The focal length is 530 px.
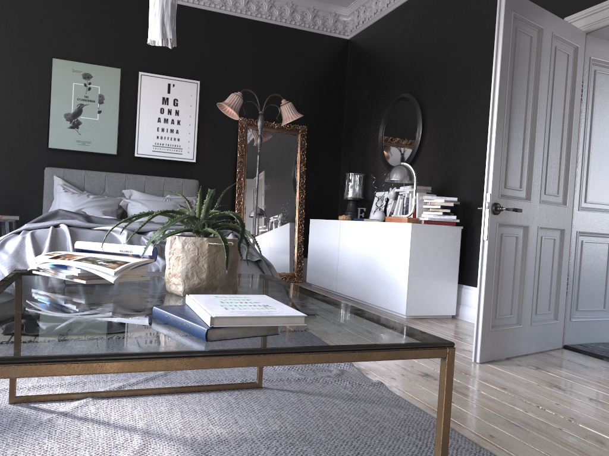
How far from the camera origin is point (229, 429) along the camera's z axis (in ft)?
6.72

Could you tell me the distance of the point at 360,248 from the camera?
5631mm

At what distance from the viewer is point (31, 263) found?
3.70 meters

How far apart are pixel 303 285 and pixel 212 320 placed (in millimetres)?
5914

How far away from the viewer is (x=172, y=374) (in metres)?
2.70

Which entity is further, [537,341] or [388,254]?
[388,254]

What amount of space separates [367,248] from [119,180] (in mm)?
3157

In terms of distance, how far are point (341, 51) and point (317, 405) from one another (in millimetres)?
6277

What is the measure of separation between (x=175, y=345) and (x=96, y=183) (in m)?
5.79

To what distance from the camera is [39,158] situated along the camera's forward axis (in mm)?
6229

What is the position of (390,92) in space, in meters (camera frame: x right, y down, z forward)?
(1.06, -1.79, 6.48)

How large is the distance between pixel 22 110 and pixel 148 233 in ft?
9.87

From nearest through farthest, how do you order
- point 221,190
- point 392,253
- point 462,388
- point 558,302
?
point 462,388 < point 558,302 < point 392,253 < point 221,190

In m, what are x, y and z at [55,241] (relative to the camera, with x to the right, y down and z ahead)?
(-1.85, 0.03, 3.92)

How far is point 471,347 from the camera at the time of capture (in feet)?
12.5

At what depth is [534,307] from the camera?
3.73 m

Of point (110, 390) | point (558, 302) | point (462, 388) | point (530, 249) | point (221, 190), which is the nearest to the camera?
point (110, 390)

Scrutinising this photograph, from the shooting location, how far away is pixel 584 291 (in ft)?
13.6

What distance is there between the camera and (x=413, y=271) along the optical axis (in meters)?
4.79

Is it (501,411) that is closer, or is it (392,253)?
(501,411)

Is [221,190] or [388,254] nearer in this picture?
[388,254]

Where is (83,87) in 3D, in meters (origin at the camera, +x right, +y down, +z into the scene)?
(-2.65, -1.81, 6.32)

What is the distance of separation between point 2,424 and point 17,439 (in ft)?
0.53
